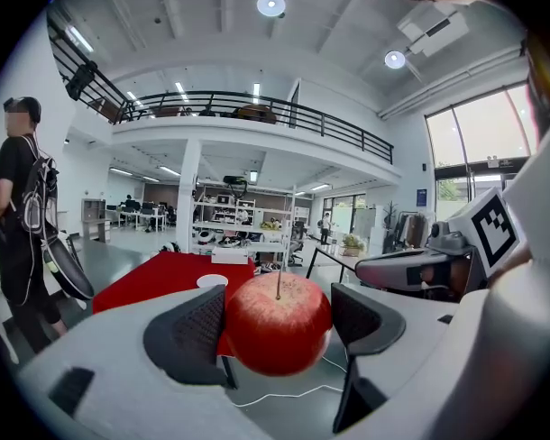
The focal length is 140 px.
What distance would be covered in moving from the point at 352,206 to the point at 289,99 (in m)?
4.775

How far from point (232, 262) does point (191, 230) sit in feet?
6.564

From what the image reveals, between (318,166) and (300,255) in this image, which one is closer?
(318,166)

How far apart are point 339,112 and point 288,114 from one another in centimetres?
159.6

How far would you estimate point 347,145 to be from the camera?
8.673 feet

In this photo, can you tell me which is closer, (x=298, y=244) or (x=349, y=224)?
(x=298, y=244)

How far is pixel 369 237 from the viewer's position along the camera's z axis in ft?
12.304

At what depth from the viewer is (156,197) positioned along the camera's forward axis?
18.639ft

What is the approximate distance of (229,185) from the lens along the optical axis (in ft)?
7.920

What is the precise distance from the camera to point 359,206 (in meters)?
5.104

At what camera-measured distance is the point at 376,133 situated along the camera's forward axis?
328.7 centimetres

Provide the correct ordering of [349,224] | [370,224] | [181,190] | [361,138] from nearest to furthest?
[181,190] < [361,138] < [370,224] < [349,224]

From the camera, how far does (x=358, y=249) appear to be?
1.343 m

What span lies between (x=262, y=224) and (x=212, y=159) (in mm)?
2794

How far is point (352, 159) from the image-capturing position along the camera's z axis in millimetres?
2761

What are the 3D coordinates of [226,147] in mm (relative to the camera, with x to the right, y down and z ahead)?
(-1196, -1789, 3032)

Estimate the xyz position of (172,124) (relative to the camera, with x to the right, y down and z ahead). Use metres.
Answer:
(-1.993, -1.835, 1.960)

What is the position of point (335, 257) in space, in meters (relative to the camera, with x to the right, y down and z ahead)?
(0.622, 0.386, 1.294)

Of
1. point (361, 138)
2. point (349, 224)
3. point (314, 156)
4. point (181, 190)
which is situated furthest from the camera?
point (349, 224)

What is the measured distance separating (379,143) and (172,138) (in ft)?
17.509

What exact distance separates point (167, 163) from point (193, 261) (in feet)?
17.216

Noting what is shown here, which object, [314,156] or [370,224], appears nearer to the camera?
[314,156]

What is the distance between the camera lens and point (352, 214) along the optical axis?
5.368 metres
